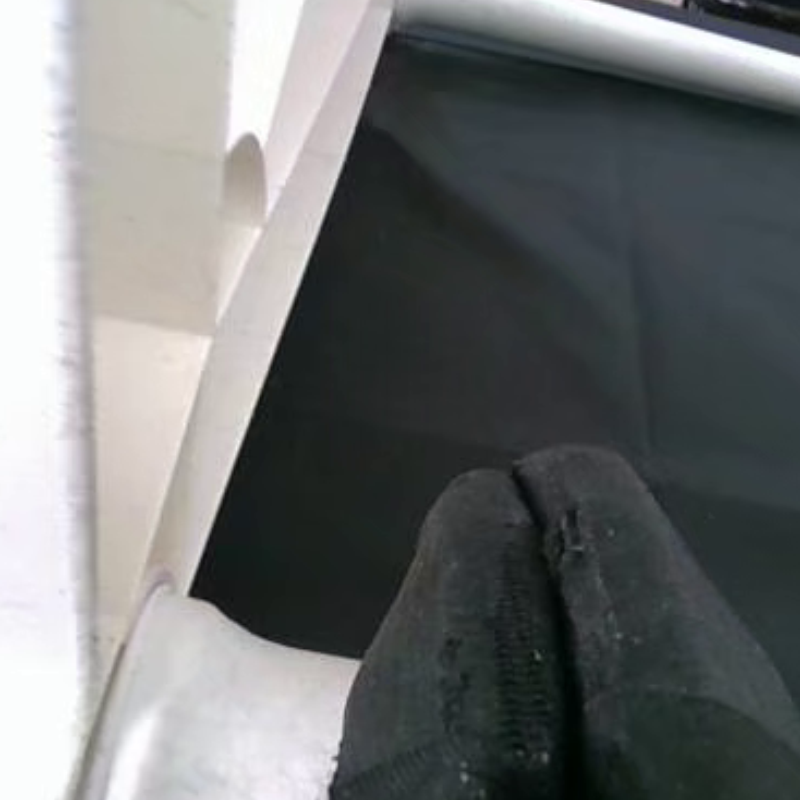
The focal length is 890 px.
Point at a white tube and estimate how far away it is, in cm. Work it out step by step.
Position in the image: (563, 29)
Edge pixels: (678, 87), (693, 28)
Apparent size = sqrt((693 - 678)^2 + (87 - 28)^2) = 61 px
Physical size ≈ 3.6 cm
Depth = focal length * physical size / apparent size = 890 * 3.6 / 61 = 52.5 cm
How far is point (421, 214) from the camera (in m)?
0.359
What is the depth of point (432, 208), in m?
0.364
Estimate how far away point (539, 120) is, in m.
0.458
